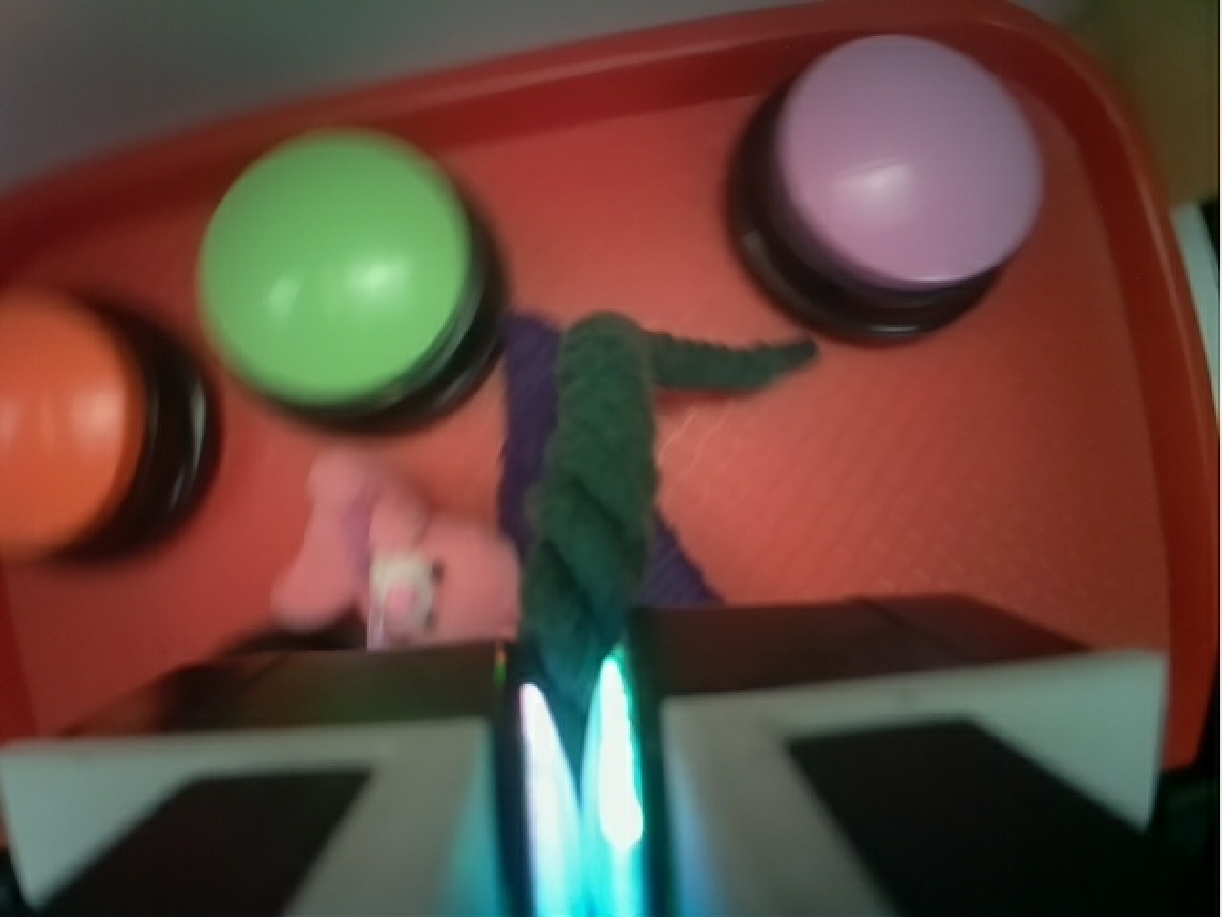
Q: After turning the picture upside down, would the green button at pixel (x=337, y=243) end up nearer the top edge than the pink plush toy?
A: no
Q: If a loop walks image rows from top to bottom, which of the pink plush toy or the green button at pixel (x=337, y=243) does it hit last?
A: the pink plush toy
